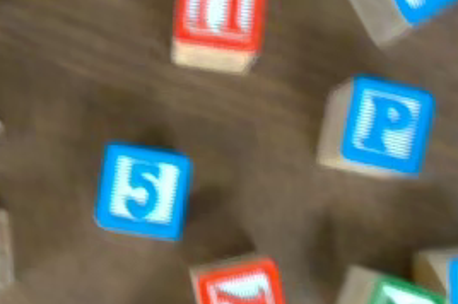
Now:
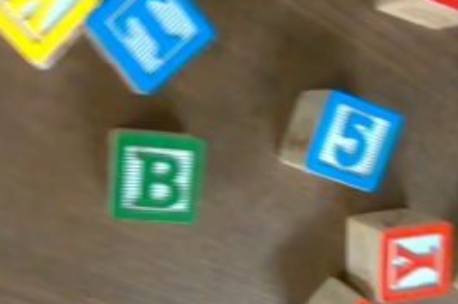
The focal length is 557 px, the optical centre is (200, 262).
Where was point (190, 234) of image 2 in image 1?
out of view
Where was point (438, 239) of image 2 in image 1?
[263, 280]
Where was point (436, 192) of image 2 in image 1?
[283, 231]
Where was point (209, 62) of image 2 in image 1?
[17, 139]
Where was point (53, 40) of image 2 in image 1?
out of view
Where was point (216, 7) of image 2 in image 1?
[15, 89]
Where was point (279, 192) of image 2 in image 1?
[111, 253]
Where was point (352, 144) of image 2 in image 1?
[144, 193]
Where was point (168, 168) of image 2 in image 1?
out of view
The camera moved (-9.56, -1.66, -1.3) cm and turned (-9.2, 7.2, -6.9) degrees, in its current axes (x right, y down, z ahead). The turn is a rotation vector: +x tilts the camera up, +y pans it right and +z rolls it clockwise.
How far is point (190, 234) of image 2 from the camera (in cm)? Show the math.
Same point in image 1: out of view, so can't triangulate
Depth ~ 23.3 cm
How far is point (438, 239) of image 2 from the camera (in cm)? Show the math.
Same point in image 1: (263, 280)
Lens distortion: small
Corrected for the turn = (263, 280) rotated by (9.2, -7.2, 6.9) degrees = (196, 194)
Shift in x = 196 - 438 = -242 px
Pixels from centre = 196 - 200 = -4 px
Depth = (focal length * move right - pixels from centre * move ahead) / shift = (557 * (-9.56) - (-4) * (-1.3)) / (-242) = (-5324.92 - 5.2) / (-242) = -5330.12 / (-242) = 22.0 cm
